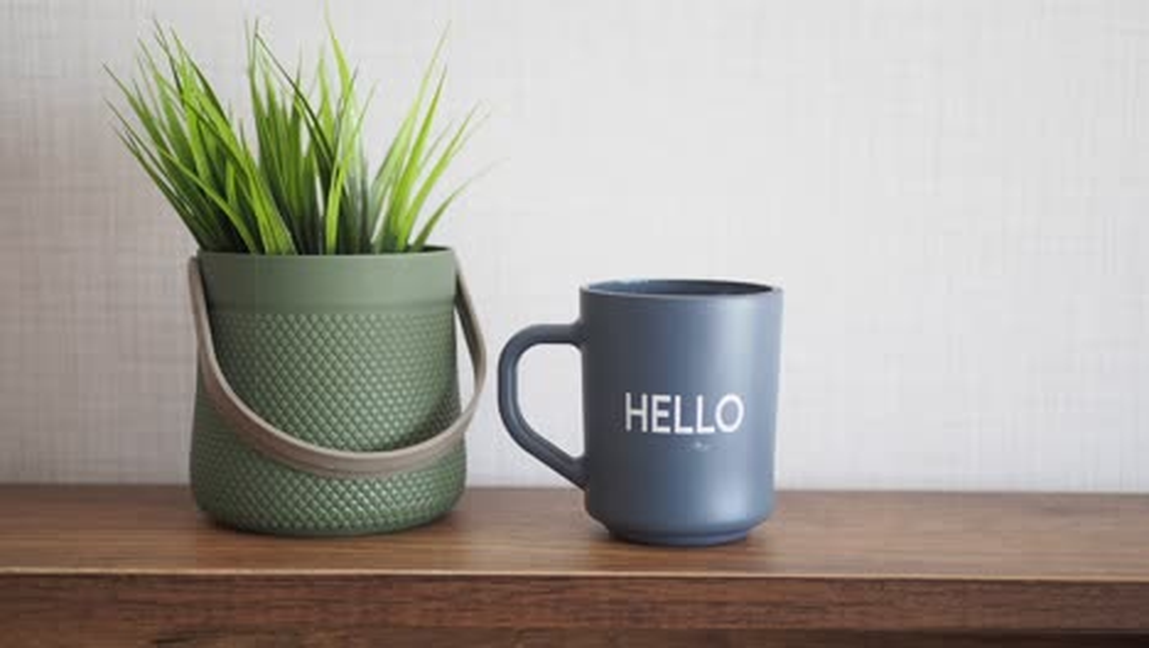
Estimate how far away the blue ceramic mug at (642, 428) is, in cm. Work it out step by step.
Opposite edges: (498, 408), (777, 408)
True size ≈ 11.7 cm
Apparent size = 777 - 498 = 279 px
Focal length ≈ 1410 px
Distance = focal length × true size / apparent size = 1410 × 11.7 / 279 = 59.1 cm
